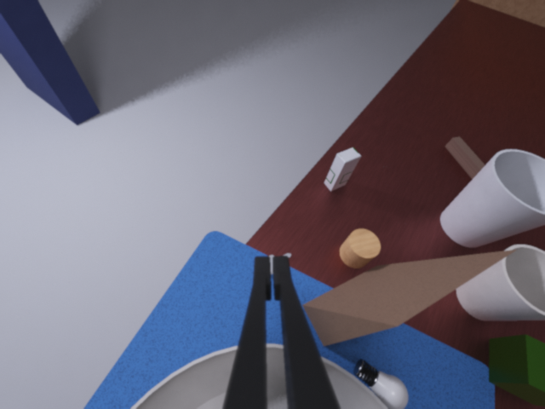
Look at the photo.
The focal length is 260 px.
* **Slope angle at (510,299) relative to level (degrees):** 82
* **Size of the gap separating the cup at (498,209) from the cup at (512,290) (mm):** 23
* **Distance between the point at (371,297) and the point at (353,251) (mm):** 87
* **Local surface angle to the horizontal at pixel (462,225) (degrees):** 83
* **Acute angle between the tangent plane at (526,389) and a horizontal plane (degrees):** 90
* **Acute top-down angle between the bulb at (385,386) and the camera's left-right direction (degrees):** 36
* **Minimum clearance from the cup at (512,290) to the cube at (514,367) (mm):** 12
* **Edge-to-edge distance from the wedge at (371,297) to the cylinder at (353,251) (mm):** 6
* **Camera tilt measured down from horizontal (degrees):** 57
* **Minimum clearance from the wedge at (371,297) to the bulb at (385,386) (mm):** 24
